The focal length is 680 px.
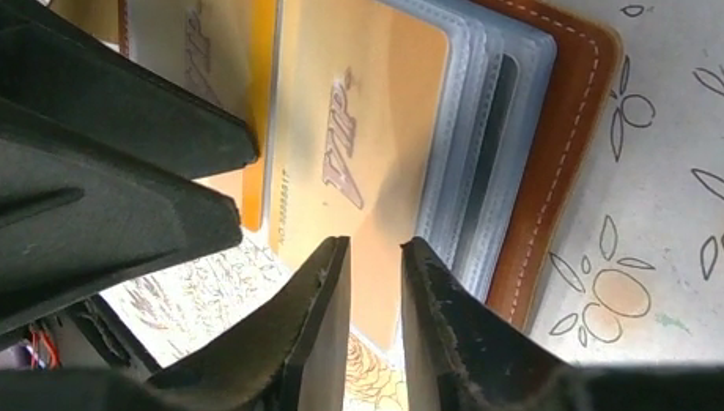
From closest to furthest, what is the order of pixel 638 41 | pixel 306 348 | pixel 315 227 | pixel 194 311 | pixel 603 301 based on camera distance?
1. pixel 306 348
2. pixel 638 41
3. pixel 603 301
4. pixel 315 227
5. pixel 194 311

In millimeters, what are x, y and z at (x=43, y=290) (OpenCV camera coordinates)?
(-72, 19, 157)

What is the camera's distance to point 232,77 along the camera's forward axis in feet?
0.624

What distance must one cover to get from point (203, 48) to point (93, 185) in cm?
6.2

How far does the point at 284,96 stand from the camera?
0.580 feet

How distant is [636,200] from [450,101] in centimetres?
4.3

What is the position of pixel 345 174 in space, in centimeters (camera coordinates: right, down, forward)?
(-0.4, -0.8, 16.8)

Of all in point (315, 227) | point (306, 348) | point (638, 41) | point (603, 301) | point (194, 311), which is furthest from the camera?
point (194, 311)

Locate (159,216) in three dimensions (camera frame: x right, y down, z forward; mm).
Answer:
(-45, 2, 153)

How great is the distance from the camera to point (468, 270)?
0.510 ft

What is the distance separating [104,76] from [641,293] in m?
0.141

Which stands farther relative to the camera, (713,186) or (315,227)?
(315,227)

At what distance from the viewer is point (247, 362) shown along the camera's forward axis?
80 mm

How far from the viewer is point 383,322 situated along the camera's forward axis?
0.176 m

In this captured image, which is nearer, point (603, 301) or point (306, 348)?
point (306, 348)

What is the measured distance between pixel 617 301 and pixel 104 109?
0.449ft

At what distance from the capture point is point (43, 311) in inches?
6.16

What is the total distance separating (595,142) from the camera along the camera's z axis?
0.454 feet

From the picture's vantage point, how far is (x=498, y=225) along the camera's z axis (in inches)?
5.79

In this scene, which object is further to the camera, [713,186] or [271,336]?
[713,186]

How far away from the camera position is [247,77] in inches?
7.33

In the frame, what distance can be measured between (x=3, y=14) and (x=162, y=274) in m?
0.144

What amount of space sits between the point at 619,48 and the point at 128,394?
0.119 metres
